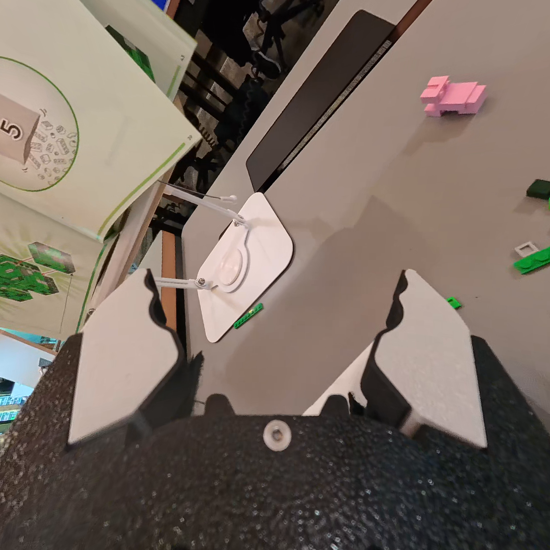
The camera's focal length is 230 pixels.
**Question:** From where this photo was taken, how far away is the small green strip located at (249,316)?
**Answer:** 12.8 inches

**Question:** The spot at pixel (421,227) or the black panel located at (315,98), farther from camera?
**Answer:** the black panel located at (315,98)

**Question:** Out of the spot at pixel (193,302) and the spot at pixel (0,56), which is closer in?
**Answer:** the spot at pixel (0,56)

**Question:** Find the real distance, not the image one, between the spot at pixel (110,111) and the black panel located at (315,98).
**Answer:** 10.8 inches

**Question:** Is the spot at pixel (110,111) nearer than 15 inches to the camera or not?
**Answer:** yes

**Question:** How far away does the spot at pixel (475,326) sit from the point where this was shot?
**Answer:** 6.1 inches

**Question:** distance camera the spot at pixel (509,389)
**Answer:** 2.5 inches

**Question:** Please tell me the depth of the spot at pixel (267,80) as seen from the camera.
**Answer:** 77.4 inches

